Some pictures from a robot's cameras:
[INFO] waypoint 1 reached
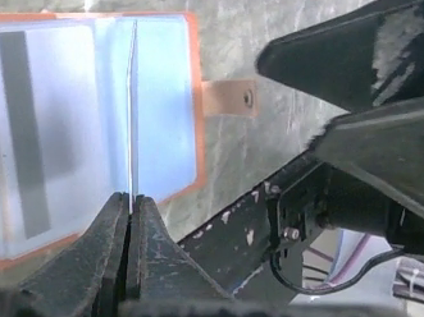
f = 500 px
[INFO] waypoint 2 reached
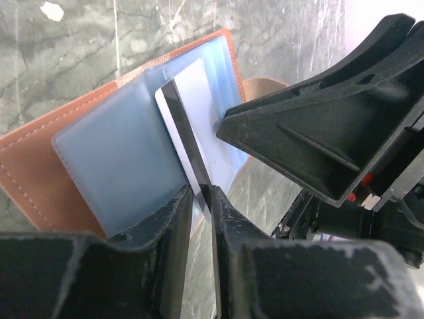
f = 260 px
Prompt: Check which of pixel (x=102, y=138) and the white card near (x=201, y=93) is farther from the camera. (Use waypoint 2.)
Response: the white card near (x=201, y=93)

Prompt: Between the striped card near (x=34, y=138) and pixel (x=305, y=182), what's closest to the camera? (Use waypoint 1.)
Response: the striped card near (x=34, y=138)

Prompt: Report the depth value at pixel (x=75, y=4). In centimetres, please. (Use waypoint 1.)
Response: about 22cm

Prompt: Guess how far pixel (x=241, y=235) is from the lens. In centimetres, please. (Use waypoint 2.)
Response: about 8cm

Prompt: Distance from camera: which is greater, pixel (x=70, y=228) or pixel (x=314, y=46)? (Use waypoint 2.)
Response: pixel (x=314, y=46)

